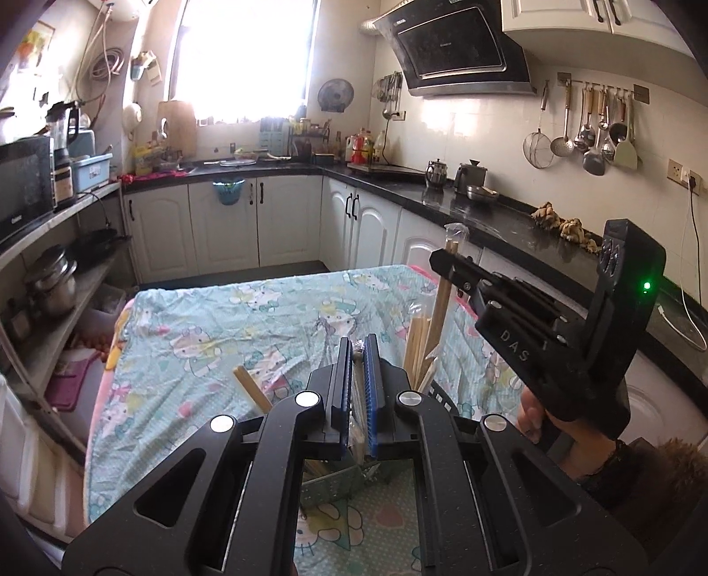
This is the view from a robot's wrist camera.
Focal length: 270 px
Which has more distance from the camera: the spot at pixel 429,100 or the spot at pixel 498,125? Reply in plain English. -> It's the spot at pixel 429,100.
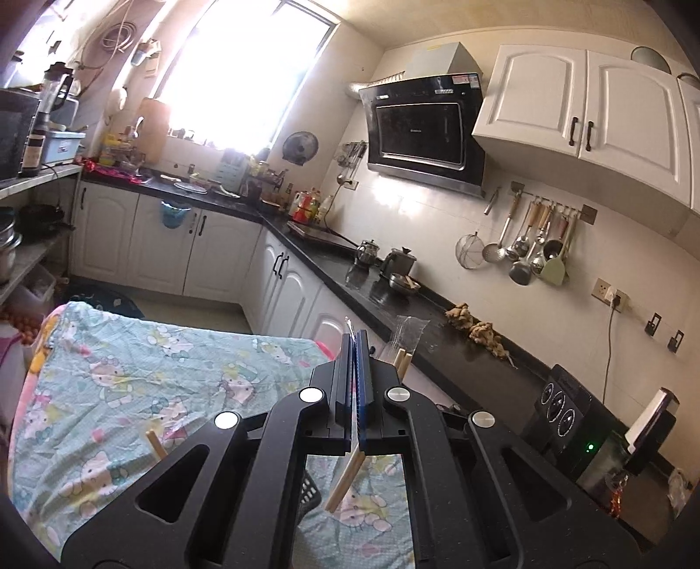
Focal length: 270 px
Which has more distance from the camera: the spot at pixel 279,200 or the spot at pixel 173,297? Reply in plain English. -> It's the spot at pixel 279,200.
